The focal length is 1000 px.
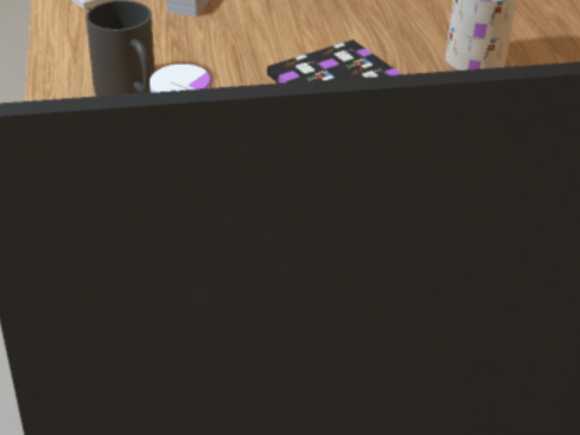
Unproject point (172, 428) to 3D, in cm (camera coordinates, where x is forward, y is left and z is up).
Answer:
(104.4, 12.4, -22.2)

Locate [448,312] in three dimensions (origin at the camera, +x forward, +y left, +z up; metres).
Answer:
(1.004, -0.158, -0.095)

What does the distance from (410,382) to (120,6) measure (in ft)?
1.855

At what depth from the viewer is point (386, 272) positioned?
95.5cm

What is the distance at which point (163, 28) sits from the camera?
136.0 cm

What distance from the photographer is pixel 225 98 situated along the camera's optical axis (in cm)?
80.5

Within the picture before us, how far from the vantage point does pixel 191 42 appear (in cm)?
133.1

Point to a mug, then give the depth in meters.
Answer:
(121,49), 1.162 meters

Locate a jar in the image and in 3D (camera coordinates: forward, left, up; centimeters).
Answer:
(482,16), at (122.3, -23.3, 24.5)

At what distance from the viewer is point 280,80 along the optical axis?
1.246 m

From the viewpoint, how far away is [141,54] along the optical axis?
3.755 feet

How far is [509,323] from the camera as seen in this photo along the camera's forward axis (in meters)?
1.030

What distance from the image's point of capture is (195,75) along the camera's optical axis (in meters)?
1.022
